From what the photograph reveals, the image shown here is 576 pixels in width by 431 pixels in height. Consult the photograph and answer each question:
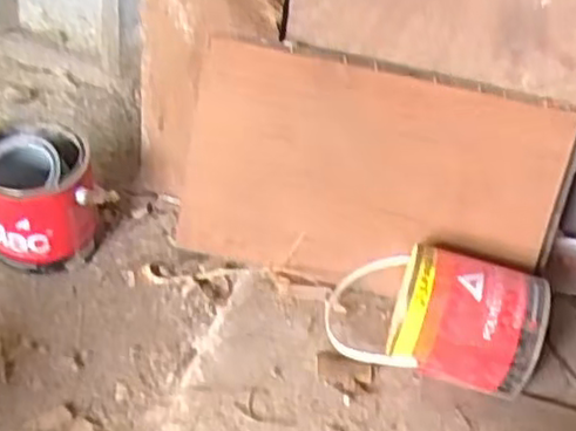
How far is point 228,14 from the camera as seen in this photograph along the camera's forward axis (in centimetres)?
101.4

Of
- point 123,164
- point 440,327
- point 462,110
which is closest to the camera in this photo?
point 440,327

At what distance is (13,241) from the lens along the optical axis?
41.47 inches

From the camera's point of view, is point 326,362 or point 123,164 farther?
point 123,164

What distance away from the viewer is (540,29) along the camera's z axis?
963 millimetres

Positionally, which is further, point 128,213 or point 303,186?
point 128,213

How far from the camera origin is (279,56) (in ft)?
3.277

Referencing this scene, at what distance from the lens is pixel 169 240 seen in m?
1.152

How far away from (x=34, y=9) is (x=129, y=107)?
24.1 cm

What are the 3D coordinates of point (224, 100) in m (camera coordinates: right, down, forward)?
(-0.078, -0.142, 1.015)

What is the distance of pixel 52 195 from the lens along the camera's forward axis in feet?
3.211

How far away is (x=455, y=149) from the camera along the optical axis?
103.0 centimetres

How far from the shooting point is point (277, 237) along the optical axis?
42.06 inches

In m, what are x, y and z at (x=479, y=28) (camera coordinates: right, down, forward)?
(0.225, -0.220, 0.976)

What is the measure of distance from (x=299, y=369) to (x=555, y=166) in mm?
407

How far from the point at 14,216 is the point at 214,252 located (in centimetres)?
25.7

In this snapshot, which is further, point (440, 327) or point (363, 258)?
point (363, 258)

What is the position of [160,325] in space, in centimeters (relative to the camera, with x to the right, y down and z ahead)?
(-16.9, 14.5, 107.9)

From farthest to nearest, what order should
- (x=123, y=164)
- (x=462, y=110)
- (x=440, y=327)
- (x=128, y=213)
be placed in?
(x=123, y=164) > (x=128, y=213) > (x=462, y=110) > (x=440, y=327)

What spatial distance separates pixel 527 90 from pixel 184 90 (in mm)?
432

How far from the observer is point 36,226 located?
1.017 meters

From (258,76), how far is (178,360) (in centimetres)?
36.7

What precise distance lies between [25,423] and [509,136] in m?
0.676
